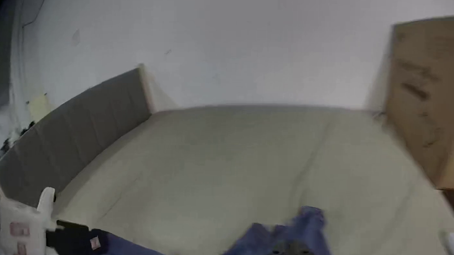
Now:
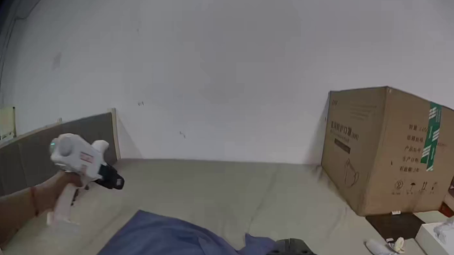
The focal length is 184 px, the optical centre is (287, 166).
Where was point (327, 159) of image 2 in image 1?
[394, 106]
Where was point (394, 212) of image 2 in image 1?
out of view
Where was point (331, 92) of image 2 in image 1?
[395, 25]
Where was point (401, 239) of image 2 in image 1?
out of view
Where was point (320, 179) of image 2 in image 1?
[384, 129]
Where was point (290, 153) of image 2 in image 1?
[347, 97]
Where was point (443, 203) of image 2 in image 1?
out of view
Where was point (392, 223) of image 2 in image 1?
out of view
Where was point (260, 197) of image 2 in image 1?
[308, 151]
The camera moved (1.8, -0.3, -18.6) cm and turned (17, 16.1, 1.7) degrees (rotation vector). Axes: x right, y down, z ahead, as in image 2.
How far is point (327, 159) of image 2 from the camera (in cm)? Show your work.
In image 1: (394, 106)
Lens distortion: too large to triangulate
Estimated depth ~ 110.4 cm
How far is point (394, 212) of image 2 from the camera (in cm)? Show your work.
In image 1: out of view, so can't triangulate
Estimated depth ~ 68.7 cm
